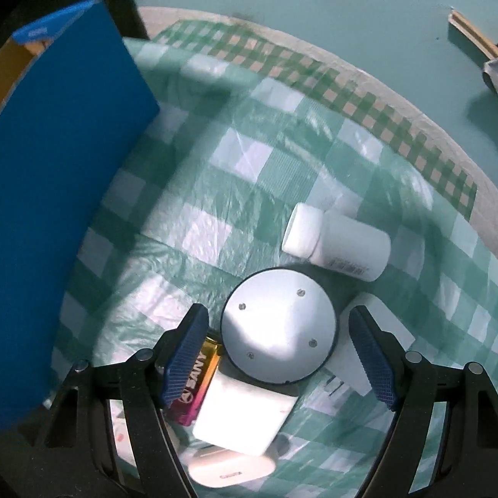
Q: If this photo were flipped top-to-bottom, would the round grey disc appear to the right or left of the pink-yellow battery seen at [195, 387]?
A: Right
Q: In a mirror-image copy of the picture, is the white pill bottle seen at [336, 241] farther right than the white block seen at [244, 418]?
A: No
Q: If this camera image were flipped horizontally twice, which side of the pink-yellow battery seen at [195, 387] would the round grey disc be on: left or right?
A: Right
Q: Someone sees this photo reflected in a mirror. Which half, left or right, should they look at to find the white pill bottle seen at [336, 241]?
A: Left
